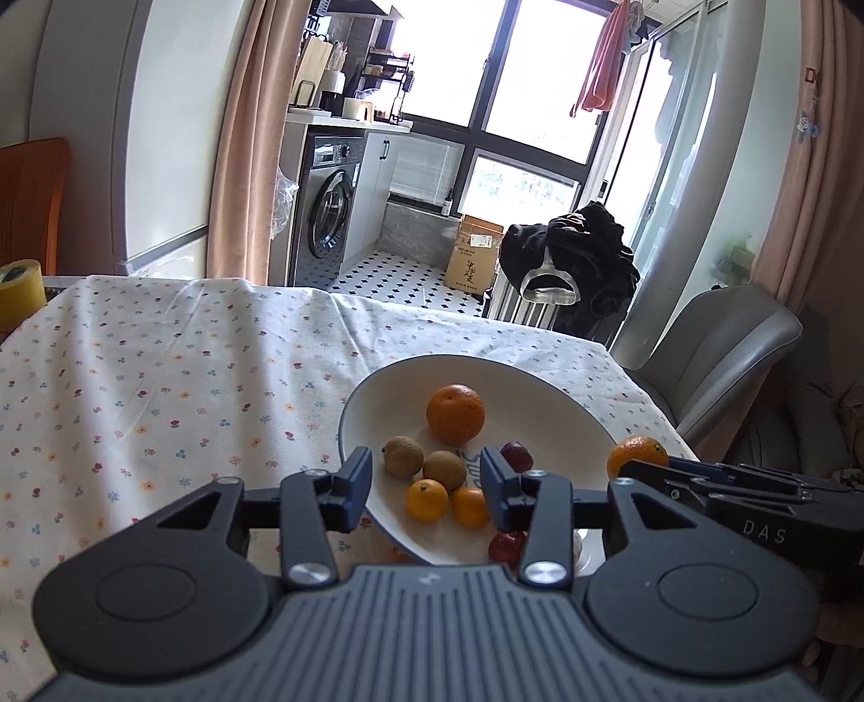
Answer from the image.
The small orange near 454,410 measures four centimetres across.
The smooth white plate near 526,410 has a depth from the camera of thirty-two centimetres.
